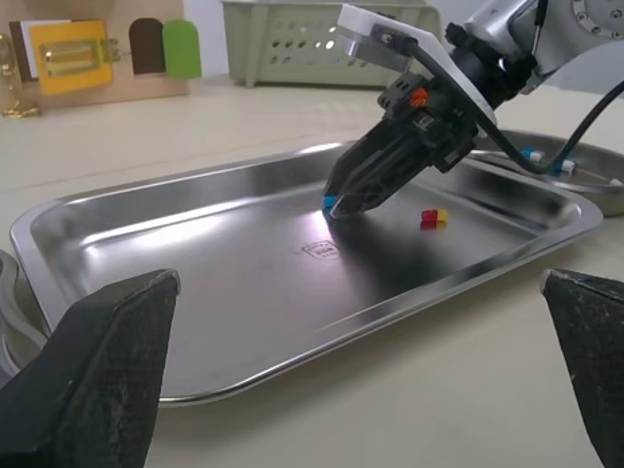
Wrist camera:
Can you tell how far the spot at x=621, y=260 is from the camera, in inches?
~11.5 in
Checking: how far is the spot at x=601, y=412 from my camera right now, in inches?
~3.3 in
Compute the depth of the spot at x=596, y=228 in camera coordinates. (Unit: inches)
~11.0 in
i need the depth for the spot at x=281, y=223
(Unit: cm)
~33.6 cm
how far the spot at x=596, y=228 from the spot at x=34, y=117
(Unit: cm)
~57.9 cm
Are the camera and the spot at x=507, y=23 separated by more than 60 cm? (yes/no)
No
